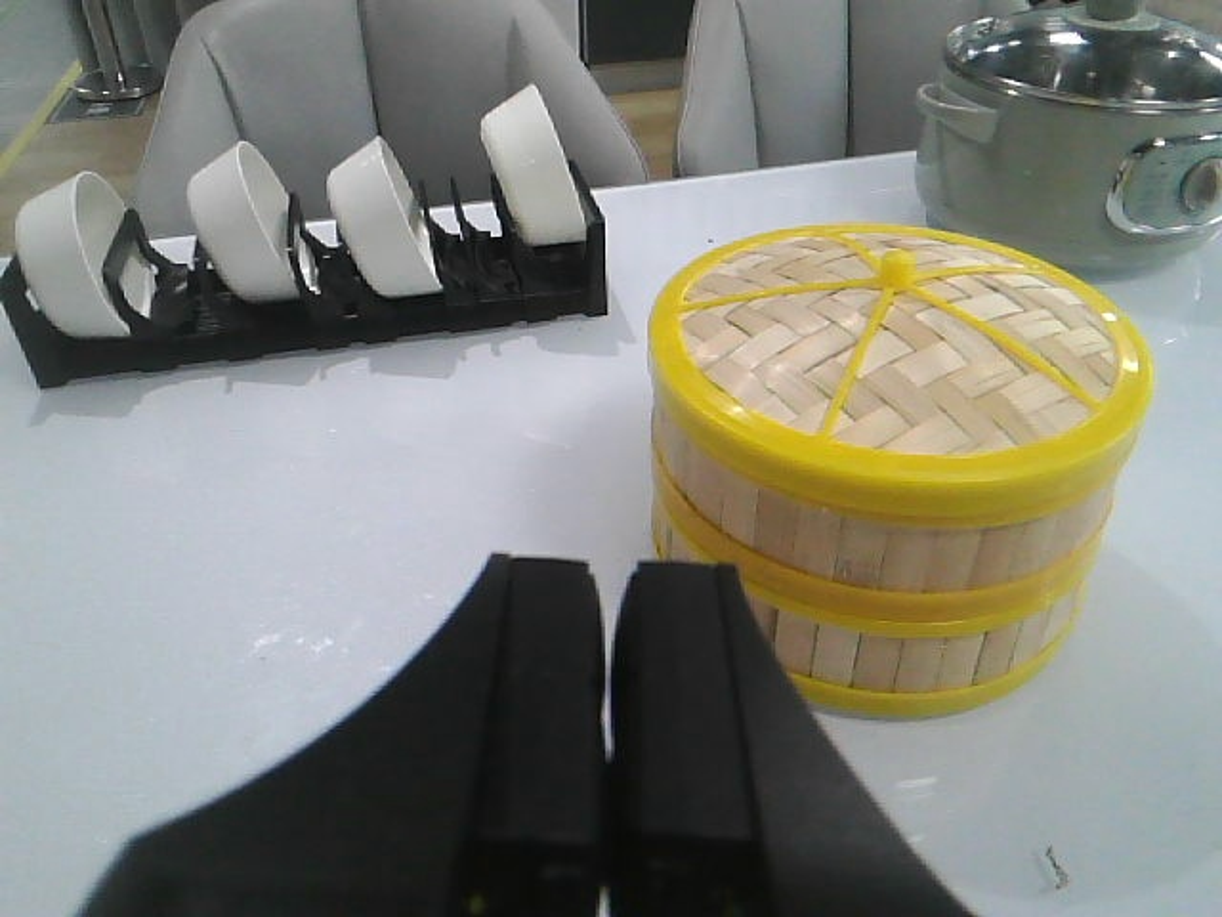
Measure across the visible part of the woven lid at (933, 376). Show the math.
Actual size ≈ 20.5 cm
Opposite edges: (652, 333), (1142, 409)
Apparent size = √((1142 − 652)² + (409 − 333)²) = 496 px
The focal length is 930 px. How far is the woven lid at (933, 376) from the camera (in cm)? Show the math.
Distance from the camera = focal length × actual size / apparent size = 930 × 20.5 / 496 = 38.4 cm
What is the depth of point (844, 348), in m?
0.393
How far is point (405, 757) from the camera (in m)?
0.074
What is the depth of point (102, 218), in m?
0.655
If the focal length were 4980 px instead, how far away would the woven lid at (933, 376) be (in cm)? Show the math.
Distance from the camera = focal length × actual size / apparent size = 4980 × 20.5 / 496 = 205.8 cm
